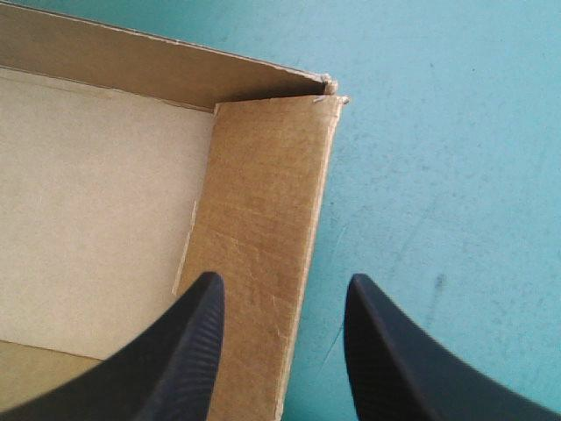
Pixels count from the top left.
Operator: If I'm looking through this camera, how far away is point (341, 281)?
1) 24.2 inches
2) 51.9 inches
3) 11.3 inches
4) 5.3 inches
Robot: 3) 11.3 inches
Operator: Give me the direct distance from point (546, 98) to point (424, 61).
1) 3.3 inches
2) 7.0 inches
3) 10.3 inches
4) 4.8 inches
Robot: 1) 3.3 inches
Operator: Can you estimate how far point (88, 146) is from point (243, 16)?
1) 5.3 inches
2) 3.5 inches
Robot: 1) 5.3 inches
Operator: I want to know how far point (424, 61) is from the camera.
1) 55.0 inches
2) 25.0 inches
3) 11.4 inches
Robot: 3) 11.4 inches
